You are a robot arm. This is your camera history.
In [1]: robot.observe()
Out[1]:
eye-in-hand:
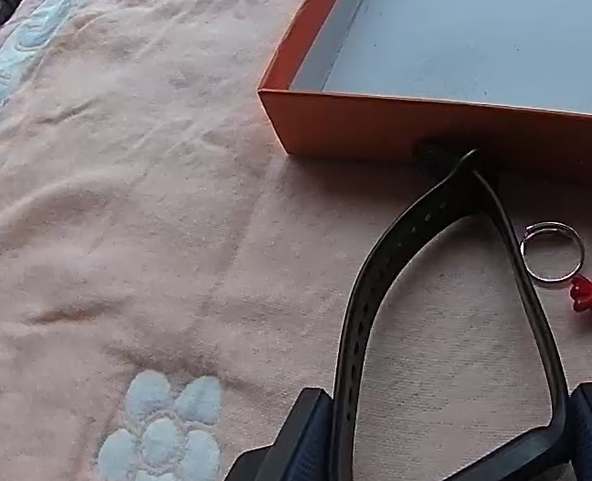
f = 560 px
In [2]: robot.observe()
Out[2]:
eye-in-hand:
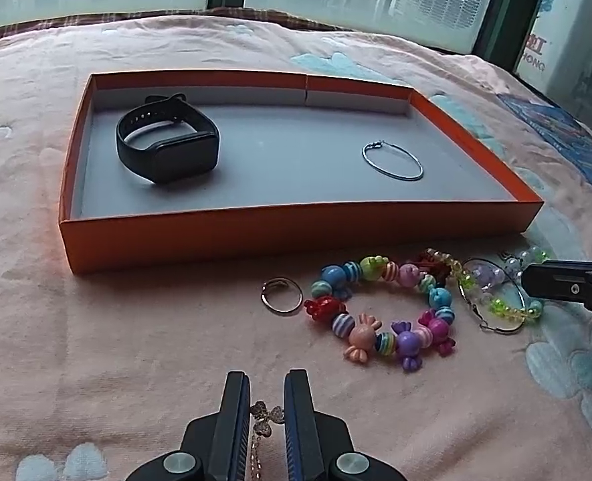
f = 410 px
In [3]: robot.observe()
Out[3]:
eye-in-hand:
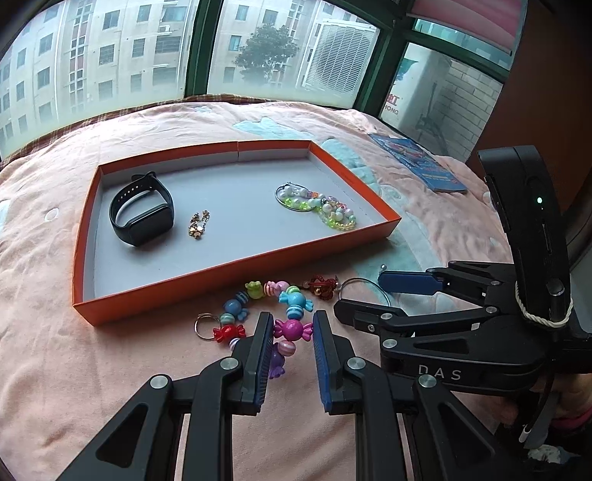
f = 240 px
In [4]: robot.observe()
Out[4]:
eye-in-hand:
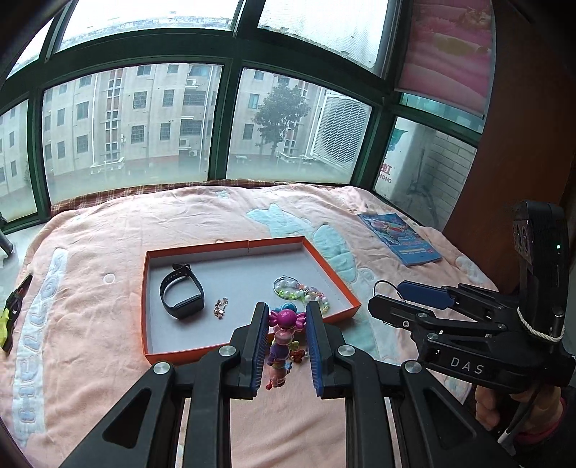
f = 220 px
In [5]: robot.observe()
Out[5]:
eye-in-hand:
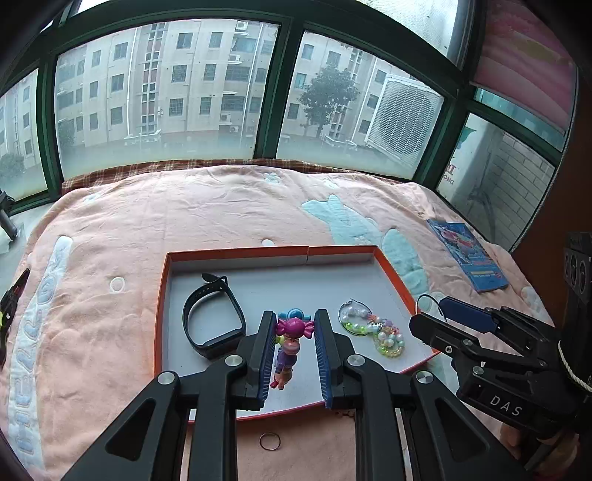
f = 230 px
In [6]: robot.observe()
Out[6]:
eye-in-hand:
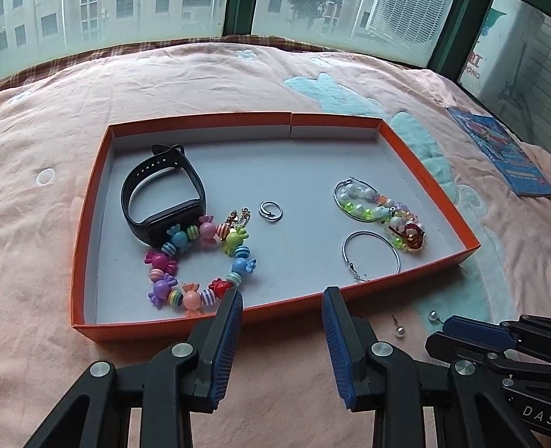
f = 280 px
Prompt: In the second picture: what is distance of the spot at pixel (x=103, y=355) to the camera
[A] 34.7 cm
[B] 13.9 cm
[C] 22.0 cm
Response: [B] 13.9 cm

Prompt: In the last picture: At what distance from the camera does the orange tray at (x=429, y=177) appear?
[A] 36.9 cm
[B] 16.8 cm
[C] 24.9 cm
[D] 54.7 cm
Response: [C] 24.9 cm

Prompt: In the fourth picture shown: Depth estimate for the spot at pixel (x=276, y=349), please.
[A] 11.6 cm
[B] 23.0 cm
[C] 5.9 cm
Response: [A] 11.6 cm

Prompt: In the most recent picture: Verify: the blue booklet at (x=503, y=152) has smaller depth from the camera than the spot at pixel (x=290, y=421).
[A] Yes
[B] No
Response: [B] No

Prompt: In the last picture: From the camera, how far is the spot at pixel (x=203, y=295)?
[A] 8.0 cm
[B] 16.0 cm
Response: [B] 16.0 cm

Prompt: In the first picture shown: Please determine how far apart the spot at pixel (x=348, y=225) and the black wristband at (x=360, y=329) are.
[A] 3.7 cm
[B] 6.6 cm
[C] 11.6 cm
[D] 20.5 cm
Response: [A] 3.7 cm

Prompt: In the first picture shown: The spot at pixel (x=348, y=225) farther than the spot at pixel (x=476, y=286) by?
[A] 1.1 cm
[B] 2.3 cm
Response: [B] 2.3 cm

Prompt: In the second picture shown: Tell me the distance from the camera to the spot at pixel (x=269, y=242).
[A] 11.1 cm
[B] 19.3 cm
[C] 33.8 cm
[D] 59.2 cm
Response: [B] 19.3 cm

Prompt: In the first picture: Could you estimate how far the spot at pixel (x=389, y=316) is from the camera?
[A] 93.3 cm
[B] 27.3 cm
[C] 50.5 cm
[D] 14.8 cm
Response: [D] 14.8 cm

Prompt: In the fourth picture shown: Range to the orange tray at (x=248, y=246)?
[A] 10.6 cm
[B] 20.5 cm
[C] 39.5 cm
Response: [C] 39.5 cm

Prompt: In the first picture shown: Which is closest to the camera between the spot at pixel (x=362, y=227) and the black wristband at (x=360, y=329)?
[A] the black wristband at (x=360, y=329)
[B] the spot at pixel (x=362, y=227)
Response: [A] the black wristband at (x=360, y=329)

